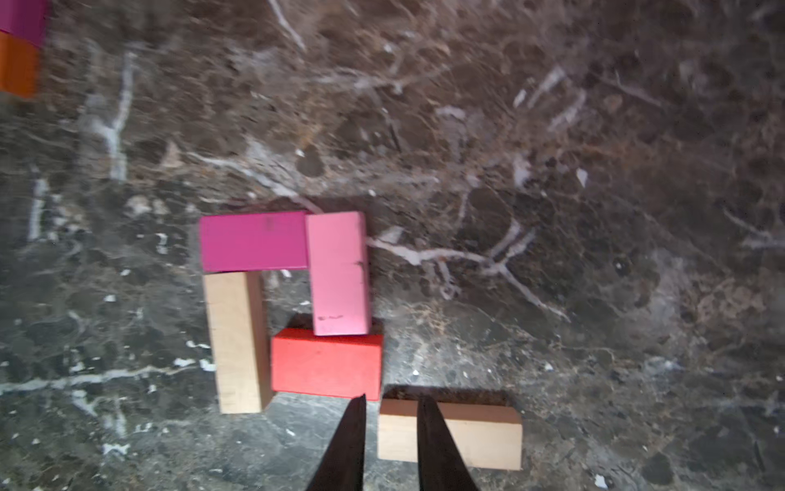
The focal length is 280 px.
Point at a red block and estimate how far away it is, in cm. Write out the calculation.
Position in the image: (326, 363)
Edges: (271, 360), (382, 367)
Size in the image = √((382 - 271)² + (367 - 360)²) = 111 px
True size ≈ 6.1 cm
Distance = focal length × true size / size in the image = 280 × 6.1 / 111 = 15.4 cm
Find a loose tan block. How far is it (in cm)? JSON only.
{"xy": [467, 438], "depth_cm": 14.5}
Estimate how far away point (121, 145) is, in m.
0.166
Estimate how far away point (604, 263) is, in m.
0.145
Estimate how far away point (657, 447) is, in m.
0.150
